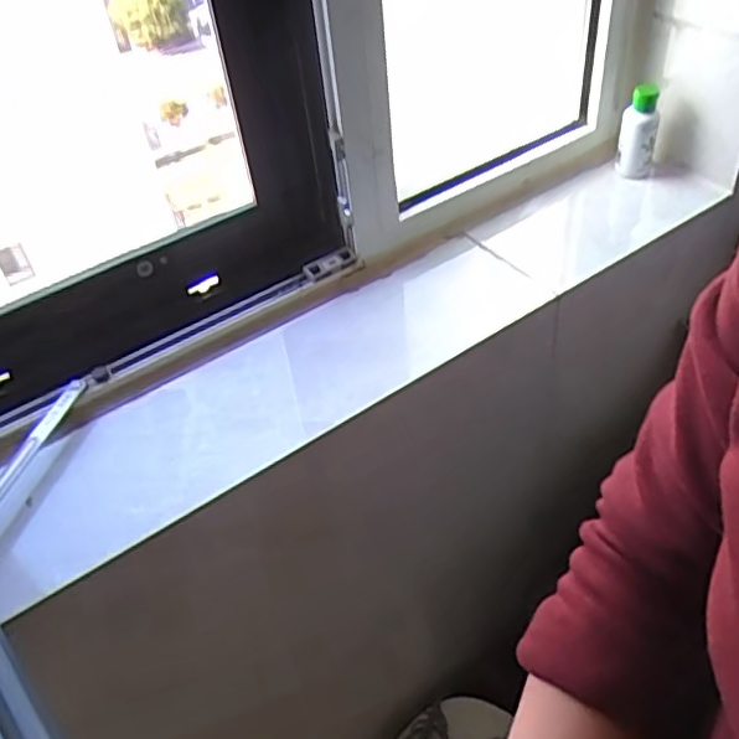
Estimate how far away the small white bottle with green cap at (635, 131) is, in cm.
76.9
